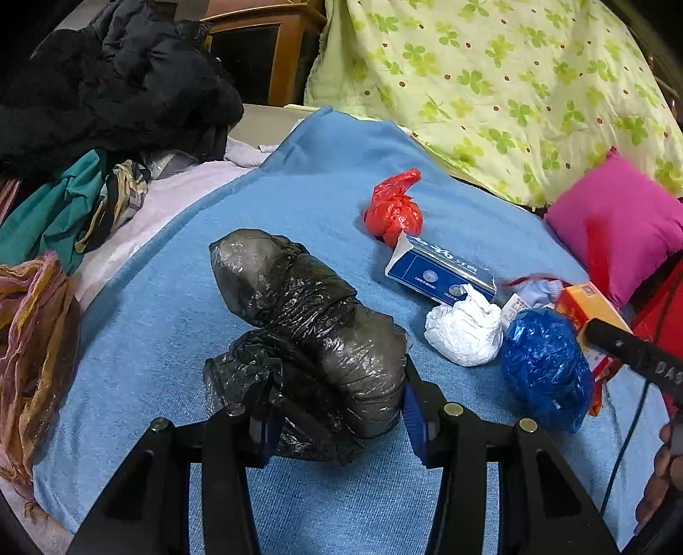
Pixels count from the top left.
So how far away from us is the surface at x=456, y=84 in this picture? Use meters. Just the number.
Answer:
0.594
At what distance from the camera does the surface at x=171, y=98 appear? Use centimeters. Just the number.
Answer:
23.0
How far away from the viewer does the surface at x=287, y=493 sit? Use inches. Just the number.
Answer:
4.0
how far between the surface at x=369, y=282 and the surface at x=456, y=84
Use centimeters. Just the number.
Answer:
84.8
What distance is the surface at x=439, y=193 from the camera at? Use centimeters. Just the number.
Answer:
42.8
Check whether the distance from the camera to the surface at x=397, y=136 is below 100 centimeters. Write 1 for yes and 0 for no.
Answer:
1
